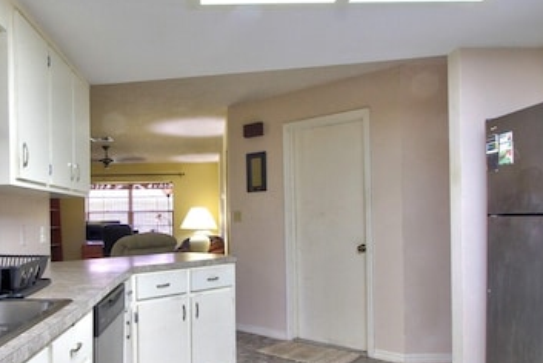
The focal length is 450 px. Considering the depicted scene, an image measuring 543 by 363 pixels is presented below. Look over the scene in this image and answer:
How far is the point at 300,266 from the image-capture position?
159 inches

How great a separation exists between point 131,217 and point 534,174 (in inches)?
323

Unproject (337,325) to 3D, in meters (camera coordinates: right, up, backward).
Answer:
(0.54, -1.23, -3.81)

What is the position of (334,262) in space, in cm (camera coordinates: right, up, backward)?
(52, -70, -386)

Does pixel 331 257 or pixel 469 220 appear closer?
pixel 469 220

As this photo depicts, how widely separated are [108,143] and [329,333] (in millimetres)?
3879

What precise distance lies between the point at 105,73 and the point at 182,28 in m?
0.83

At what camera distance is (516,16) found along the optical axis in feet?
7.07

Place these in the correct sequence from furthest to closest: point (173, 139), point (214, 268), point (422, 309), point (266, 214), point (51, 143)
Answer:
point (173, 139) → point (266, 214) → point (422, 309) → point (214, 268) → point (51, 143)

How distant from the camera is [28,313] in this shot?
137 centimetres

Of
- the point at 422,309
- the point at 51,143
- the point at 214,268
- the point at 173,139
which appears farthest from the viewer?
the point at 173,139

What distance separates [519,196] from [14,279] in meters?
2.10

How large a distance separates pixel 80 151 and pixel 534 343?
2.52 m

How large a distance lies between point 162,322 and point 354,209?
192 centimetres

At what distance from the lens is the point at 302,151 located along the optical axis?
4.11 meters

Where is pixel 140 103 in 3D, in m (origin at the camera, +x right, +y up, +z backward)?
(-1.32, 0.76, -4.39)

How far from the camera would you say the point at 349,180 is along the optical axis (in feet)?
12.6

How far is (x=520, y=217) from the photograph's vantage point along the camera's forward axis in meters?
2.08

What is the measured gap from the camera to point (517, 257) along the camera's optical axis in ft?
6.86

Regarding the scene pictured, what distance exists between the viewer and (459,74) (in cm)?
249

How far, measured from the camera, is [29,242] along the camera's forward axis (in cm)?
243

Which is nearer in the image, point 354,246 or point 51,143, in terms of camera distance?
point 51,143

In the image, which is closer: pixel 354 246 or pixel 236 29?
pixel 236 29
